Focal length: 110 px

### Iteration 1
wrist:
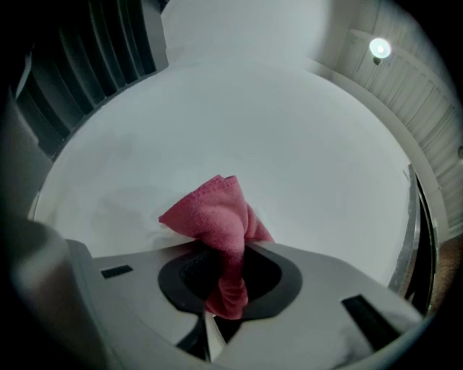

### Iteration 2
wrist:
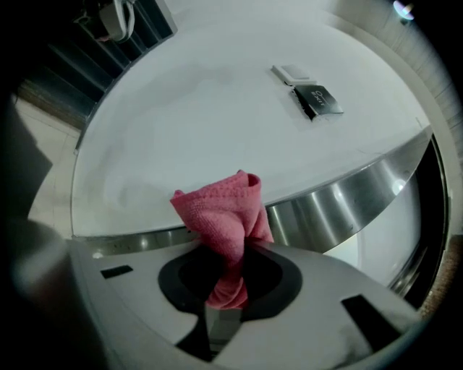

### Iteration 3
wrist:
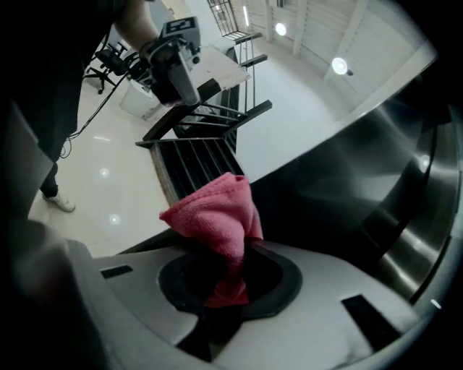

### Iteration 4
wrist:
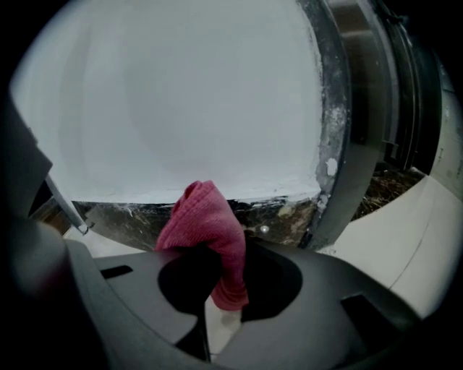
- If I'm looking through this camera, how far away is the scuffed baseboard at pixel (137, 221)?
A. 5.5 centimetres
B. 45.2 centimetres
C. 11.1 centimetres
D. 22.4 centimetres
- C.
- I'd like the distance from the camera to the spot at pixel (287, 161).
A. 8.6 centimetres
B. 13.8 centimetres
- A.
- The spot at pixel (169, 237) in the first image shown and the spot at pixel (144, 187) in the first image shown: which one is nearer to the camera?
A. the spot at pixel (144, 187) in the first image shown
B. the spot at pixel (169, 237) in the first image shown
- B.
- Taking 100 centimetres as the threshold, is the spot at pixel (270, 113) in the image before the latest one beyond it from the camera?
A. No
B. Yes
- B.
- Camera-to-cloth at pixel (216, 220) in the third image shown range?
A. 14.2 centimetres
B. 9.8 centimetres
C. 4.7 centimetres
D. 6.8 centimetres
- D.
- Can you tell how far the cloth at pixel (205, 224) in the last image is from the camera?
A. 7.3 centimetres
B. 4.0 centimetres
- A.
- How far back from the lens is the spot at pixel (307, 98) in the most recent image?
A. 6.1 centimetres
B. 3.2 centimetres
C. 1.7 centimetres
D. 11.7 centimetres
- A.
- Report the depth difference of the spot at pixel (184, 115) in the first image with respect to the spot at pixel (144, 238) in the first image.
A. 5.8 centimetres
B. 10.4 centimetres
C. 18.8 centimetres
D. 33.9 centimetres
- B.
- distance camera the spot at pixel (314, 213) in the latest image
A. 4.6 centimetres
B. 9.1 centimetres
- B.
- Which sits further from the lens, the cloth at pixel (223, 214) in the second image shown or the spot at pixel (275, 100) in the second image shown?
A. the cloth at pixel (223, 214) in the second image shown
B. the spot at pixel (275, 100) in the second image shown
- B.
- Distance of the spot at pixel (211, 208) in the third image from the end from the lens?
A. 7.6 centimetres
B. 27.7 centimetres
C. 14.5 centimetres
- A.
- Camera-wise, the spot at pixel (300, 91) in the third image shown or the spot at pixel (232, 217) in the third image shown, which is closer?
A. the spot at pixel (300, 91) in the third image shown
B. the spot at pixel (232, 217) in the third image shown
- B.
